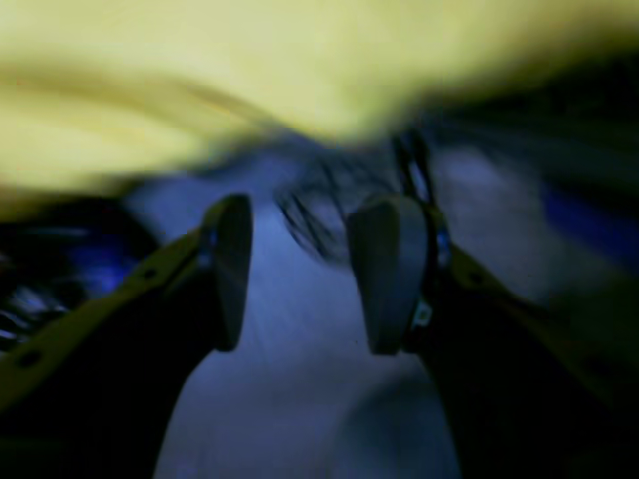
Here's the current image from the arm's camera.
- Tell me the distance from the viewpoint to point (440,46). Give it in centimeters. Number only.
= 12.1
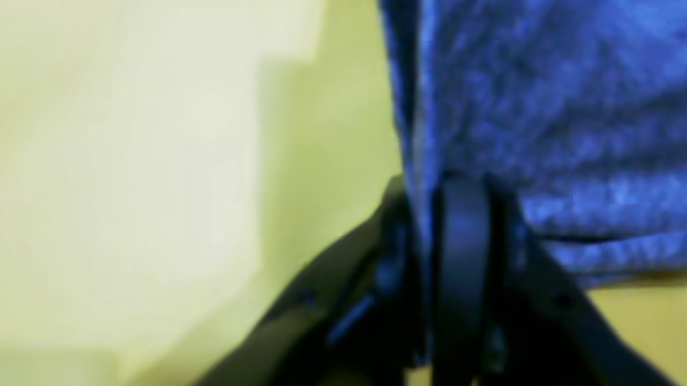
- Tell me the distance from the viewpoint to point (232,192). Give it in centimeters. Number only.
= 15.0
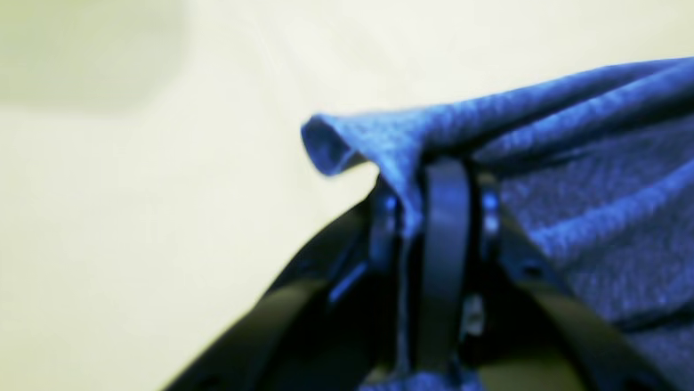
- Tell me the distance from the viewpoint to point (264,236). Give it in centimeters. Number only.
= 23.4
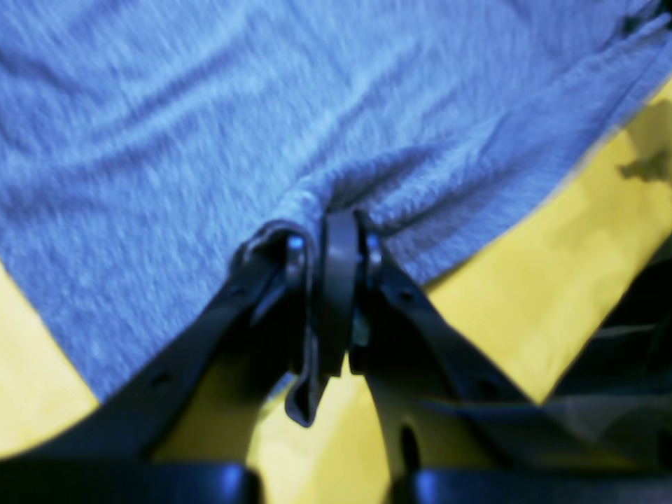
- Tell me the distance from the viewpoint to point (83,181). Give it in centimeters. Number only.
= 18.9
